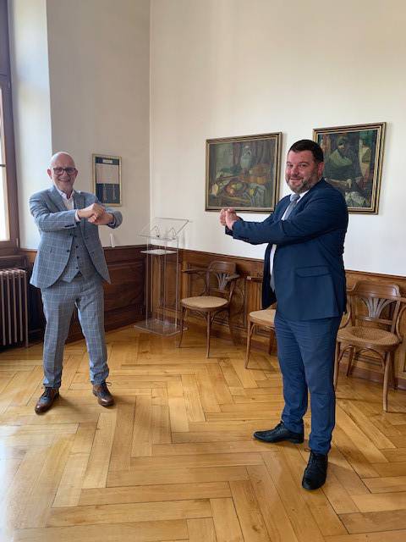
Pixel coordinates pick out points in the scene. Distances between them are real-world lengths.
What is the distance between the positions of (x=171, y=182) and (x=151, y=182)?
0.98ft

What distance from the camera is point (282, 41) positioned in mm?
3611

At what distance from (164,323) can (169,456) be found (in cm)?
244

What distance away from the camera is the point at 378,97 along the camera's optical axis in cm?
315

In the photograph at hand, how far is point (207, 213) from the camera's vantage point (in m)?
4.33

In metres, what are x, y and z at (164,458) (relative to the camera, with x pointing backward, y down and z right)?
(-2.30, 1.04, -0.21)

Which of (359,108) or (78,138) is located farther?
(78,138)

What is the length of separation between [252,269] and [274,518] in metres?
2.45

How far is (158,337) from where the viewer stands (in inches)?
171

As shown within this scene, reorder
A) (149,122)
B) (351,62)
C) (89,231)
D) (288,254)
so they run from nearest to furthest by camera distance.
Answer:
(288,254)
(89,231)
(351,62)
(149,122)

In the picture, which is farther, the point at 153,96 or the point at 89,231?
the point at 153,96

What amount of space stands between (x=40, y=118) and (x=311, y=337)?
3.19 meters

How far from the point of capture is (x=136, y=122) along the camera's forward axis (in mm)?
4559

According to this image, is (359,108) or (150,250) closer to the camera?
(359,108)

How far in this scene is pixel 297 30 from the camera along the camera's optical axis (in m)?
3.51

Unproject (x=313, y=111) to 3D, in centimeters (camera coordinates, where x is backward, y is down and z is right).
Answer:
(-349, -134, 93)

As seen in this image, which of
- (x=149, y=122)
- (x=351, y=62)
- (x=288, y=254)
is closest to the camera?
(x=288, y=254)

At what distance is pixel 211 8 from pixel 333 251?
3.17m

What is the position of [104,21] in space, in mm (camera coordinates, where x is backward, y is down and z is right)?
(-4113, -2460, -973)

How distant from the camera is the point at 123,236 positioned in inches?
180

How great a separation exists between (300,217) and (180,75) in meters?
3.03

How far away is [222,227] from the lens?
425 centimetres

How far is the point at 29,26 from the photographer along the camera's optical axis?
373 cm
